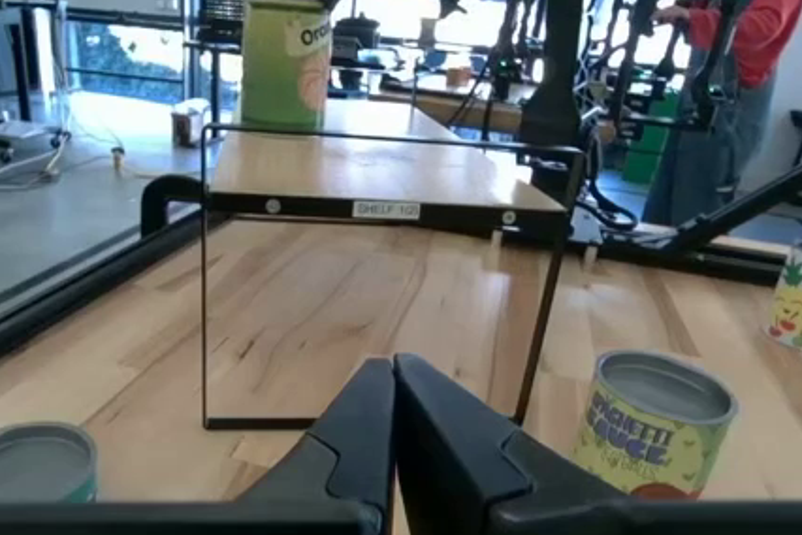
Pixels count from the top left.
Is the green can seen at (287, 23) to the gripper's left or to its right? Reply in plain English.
Easy: left.
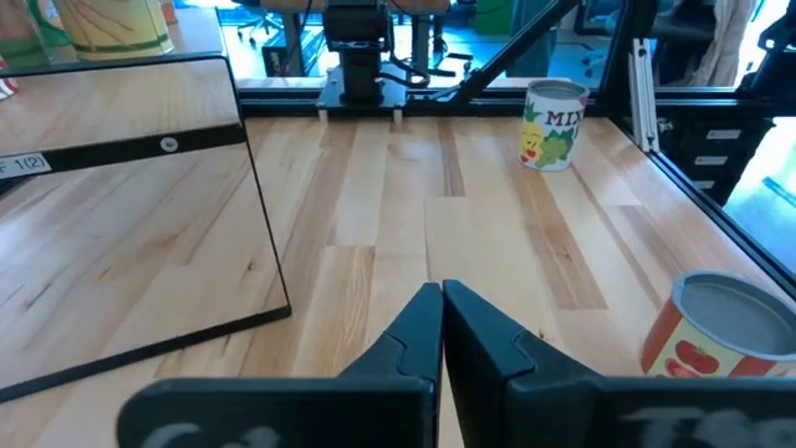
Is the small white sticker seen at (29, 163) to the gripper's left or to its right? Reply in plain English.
Easy: left.
